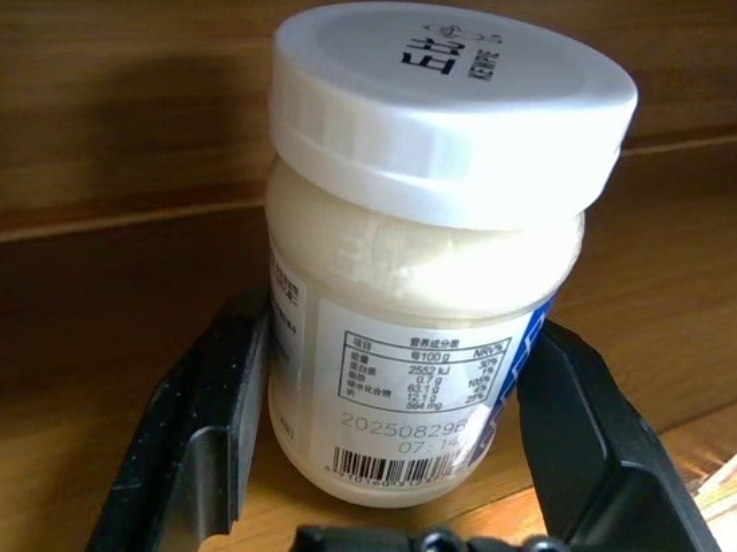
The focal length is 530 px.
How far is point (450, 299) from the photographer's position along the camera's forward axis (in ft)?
0.235

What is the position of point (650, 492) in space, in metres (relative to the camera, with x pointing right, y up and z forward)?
(0.037, -0.029, 0.069)

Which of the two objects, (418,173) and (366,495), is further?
(366,495)

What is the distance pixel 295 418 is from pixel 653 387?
98mm

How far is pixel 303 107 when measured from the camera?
2.57 inches

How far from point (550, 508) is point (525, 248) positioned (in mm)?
48

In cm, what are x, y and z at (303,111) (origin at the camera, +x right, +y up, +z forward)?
(-0.8, 2.1, 6.6)

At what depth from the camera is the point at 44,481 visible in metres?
0.104

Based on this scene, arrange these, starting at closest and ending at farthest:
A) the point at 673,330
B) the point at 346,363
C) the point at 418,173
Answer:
the point at 418,173
the point at 346,363
the point at 673,330

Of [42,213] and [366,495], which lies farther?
[42,213]

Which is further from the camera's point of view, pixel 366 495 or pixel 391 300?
pixel 366 495

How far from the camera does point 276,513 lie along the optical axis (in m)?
0.106

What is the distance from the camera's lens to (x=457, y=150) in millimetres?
60

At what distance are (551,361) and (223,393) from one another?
5.6 centimetres

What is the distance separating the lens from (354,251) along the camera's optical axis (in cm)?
7.1

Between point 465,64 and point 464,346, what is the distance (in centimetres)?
4.0

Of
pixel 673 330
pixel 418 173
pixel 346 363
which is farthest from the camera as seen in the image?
pixel 673 330

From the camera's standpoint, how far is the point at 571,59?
80mm

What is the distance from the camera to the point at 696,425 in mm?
132

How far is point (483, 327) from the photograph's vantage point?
77 mm

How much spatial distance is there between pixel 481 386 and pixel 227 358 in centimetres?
4.1

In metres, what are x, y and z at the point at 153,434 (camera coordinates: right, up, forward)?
(-0.028, -0.021, 0.069)
